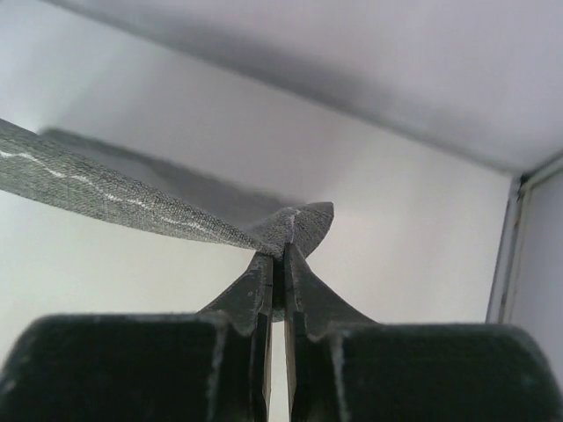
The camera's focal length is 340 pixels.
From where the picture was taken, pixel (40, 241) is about 52.9 centimetres away.
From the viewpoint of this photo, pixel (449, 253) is 56.6 centimetres away.
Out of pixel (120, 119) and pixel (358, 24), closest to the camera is pixel (358, 24).
